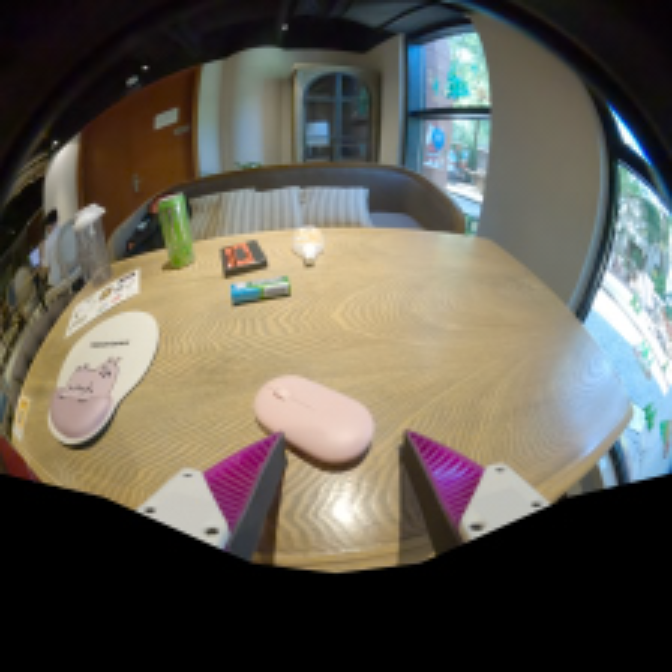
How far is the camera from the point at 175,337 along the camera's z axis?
0.292 m

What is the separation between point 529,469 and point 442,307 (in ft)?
0.801

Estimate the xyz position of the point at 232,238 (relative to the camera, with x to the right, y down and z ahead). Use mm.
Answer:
(-244, -227, 554)

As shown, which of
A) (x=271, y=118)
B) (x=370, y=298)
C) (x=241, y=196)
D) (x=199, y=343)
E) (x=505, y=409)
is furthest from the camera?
(x=271, y=118)

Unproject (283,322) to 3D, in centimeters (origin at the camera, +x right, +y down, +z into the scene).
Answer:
(-6.4, -1.6, 31.5)

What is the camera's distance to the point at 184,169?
212.8 cm

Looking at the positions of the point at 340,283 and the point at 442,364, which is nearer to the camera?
the point at 442,364

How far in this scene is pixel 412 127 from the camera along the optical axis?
5.301ft

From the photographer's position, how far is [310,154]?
2080mm

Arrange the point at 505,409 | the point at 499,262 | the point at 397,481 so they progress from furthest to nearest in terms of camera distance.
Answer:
the point at 499,262
the point at 505,409
the point at 397,481

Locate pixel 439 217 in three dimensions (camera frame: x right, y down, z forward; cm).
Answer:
(48.0, -54.9, 107.1)

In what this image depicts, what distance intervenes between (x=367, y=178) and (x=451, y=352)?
53.24 inches

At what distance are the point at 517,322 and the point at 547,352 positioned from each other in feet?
0.226

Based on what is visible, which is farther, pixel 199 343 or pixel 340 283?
pixel 340 283

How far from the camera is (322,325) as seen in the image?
0.311 m

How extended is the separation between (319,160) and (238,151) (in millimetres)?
876

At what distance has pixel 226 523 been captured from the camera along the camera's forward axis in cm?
6.5

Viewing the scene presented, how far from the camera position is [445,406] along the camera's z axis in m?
0.224

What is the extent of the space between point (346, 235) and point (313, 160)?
87.30 inches

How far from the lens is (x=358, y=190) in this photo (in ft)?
4.059

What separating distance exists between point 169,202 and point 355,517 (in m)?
0.532

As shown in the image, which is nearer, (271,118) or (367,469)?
(367,469)

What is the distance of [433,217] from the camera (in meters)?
1.114
